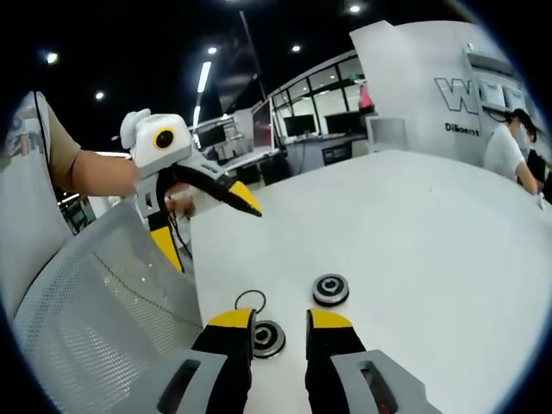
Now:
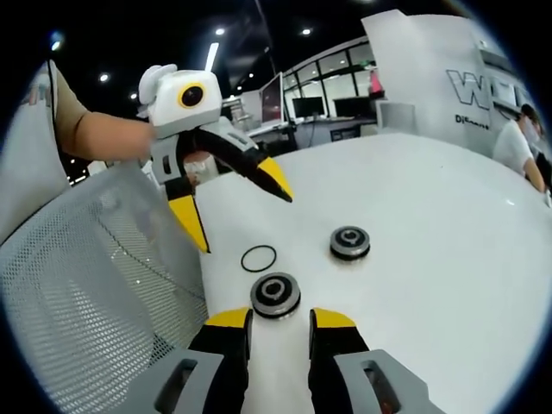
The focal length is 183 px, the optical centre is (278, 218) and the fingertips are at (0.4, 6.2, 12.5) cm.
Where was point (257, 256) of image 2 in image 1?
[249, 300]
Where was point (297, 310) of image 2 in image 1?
[284, 349]
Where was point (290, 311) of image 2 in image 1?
[278, 352]
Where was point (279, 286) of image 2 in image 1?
[267, 333]
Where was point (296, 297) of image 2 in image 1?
[281, 340]
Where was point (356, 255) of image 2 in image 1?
[338, 301]
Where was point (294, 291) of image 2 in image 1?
[279, 336]
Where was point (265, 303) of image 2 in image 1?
[256, 346]
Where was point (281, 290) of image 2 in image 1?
[268, 336]
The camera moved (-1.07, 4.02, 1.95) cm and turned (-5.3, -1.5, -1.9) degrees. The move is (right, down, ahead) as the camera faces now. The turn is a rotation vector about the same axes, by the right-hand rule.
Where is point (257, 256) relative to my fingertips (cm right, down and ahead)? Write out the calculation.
Match in image 1: (249, 300)
Lens distortion: too large to triangulate
Estimated depth ≈ 21.0 cm
Right of the camera = (x − centre x) × depth ÷ focal length = (257 − 278) × 21.0 ÷ 183 = -2.4 cm
Down from the camera = (y − centre y) × depth ÷ focal length = (256 − 218) × 21.0 ÷ 183 = 4.4 cm
Offset = (right, down, depth) − fingertips = (-2.4, 4.4, 21.0) − (0.4, 6.2, 12.5) = (-2.8, -1.8, 8.5) cm
Is that point where the fingertips would close? no
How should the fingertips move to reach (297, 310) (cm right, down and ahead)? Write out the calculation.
Match in image 1: (284, 349)
Lens distortion: too large to triangulate
Estimated depth ≈ 14.0 cm
Right of the camera ≈ 1.7 cm
Down from the camera ≈ 7.7 cm
Offset = (right, down, depth) − fingertips = (1.7, 7.7, 14.0) − (0.4, 6.2, 12.5) = (1.3, 1.5, 1.5) cm
Is that point where the fingertips would close? maybe
